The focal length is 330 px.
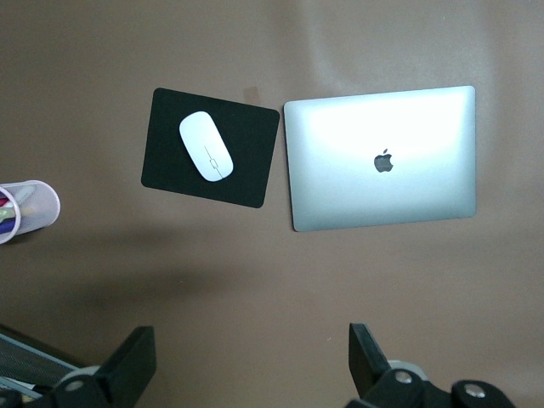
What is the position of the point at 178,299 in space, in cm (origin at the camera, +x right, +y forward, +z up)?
(-16.9, 57.6, -16.1)

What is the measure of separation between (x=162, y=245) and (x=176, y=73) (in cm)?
28.3

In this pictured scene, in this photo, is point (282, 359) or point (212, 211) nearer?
point (212, 211)

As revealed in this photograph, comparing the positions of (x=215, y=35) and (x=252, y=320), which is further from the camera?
(x=252, y=320)

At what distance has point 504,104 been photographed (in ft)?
1.71

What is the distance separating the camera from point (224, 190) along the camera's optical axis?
54.6 cm

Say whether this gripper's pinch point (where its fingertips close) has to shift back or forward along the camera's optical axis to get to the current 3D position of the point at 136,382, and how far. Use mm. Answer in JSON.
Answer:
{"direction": "back", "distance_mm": 35}

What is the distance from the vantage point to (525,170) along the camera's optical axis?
536mm

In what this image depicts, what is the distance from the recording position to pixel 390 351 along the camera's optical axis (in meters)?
0.58

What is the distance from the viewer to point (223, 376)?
59.6 centimetres

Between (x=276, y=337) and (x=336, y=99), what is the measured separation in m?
0.42

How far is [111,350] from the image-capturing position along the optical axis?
0.59 meters

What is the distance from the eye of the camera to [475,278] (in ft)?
1.85

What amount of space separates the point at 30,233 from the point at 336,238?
1.725ft

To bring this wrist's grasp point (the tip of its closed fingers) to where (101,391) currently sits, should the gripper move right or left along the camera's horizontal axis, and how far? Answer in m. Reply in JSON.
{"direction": "left", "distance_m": 0.044}

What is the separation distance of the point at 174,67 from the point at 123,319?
0.44m

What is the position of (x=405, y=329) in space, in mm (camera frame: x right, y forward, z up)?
(232, 578, -215)

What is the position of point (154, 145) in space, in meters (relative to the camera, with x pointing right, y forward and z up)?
(-0.197, 0.538, 0.101)

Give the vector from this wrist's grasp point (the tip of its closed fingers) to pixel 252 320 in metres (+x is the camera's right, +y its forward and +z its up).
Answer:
(-0.030, 0.416, -0.137)

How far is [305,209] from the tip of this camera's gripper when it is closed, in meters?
0.39

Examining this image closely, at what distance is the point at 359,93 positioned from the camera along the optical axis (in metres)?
0.52

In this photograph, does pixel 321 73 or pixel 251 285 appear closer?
pixel 321 73

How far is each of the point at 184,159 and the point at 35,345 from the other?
1.435ft

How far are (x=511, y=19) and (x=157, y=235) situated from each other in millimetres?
658

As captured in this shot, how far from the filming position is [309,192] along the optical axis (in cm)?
54.0
